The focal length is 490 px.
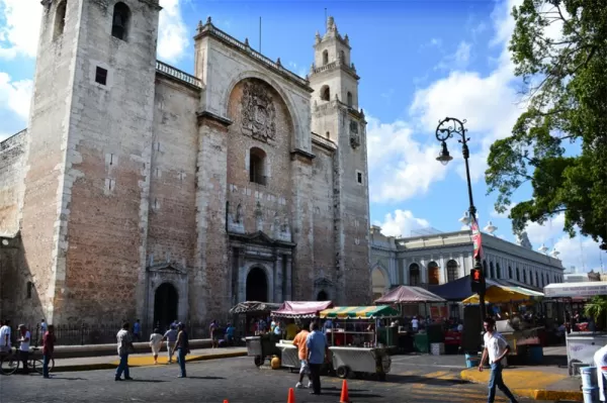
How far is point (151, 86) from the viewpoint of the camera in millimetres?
23703

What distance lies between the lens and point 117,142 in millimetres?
21891

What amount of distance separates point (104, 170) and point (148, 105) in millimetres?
4028

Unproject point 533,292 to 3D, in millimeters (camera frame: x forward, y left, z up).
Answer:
(20938, -9736, -3852)

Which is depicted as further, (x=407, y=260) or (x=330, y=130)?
(x=407, y=260)

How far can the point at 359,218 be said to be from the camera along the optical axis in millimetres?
37094

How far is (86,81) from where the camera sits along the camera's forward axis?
2117 centimetres

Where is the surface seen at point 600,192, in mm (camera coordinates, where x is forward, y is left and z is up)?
(14320, -8591, 263)

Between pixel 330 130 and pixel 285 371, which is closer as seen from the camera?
pixel 285 371

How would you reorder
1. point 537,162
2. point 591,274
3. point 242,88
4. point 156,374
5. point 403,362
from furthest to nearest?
point 591,274
point 242,88
point 537,162
point 403,362
point 156,374

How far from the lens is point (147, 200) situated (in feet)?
73.8

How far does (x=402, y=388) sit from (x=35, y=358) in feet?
35.7

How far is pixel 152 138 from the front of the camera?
23453 mm

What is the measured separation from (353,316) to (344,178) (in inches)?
885

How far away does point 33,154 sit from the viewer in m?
22.0

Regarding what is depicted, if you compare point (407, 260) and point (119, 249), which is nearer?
point (119, 249)

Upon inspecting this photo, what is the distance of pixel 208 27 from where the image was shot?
26.9m

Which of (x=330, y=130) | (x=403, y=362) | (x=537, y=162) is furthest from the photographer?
(x=330, y=130)

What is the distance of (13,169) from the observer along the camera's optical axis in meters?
24.8

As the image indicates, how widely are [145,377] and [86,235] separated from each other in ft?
29.8

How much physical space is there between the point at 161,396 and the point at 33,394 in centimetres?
258

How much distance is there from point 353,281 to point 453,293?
12.3m

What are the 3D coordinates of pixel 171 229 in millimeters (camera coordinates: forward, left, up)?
(23828, 6356, -1364)
